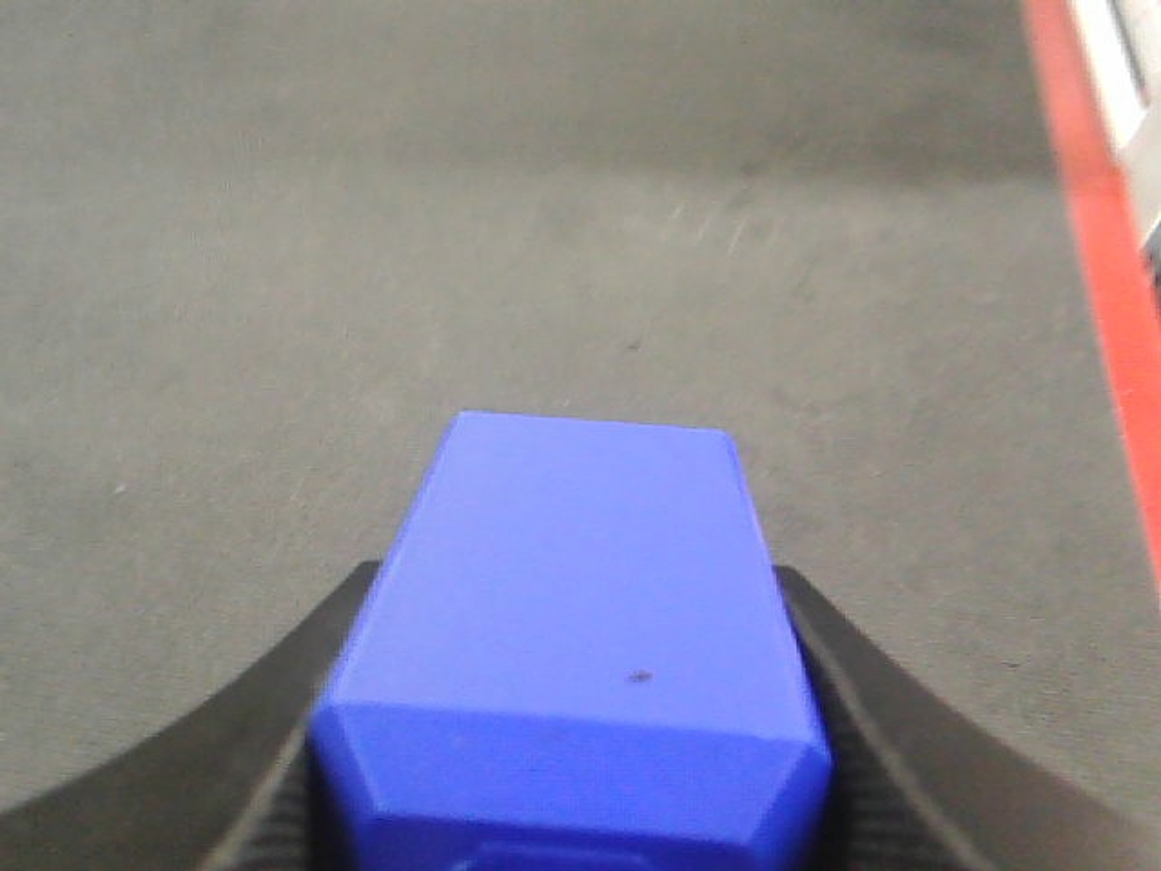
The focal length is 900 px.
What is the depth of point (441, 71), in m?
0.62
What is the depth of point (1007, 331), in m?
0.46
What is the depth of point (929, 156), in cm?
54.9
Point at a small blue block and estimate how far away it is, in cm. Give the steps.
Location: (581, 599)
Edge pixels: (347, 641), (797, 641)
Size in pixels = 797 - 347 = 450 px
Real size ≈ 4.6 cm
Depth = focal length · real size / size in pixels = 900 · 4.6 / 450 = 9.2 cm
